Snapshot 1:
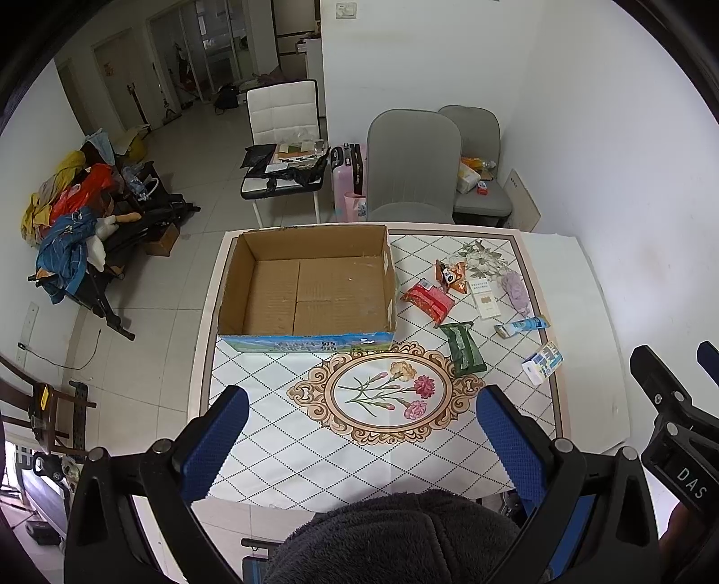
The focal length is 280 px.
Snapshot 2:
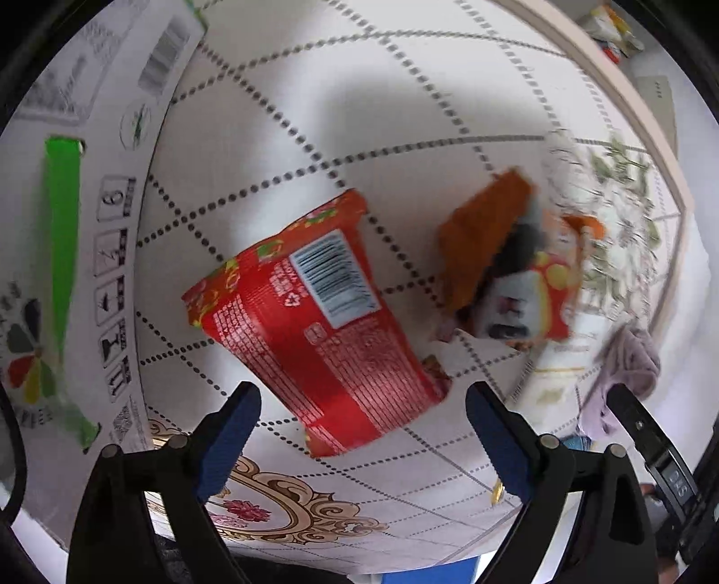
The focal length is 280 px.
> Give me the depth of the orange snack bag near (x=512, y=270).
9.8 centimeters
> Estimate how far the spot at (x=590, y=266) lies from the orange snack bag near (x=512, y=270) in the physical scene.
5.6 centimeters
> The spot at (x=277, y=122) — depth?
7.9 centimeters
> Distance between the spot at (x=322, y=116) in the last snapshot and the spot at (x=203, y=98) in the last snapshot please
4.9 centimeters
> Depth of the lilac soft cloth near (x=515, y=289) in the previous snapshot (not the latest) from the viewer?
62.4 centimeters
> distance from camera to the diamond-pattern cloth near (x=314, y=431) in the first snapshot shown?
47.9 centimeters
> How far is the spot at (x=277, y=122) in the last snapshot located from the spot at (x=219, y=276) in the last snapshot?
6.4 centimeters
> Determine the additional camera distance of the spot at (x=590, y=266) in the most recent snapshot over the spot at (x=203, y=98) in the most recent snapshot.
3.4 centimeters
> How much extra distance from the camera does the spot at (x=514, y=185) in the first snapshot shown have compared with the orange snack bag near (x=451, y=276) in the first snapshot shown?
54.9 centimeters
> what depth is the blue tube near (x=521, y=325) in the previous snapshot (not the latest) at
55.7 centimeters
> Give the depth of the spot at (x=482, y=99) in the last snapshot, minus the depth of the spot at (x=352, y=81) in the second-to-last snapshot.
-90.8 centimeters
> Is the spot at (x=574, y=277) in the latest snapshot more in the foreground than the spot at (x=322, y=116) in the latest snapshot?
no
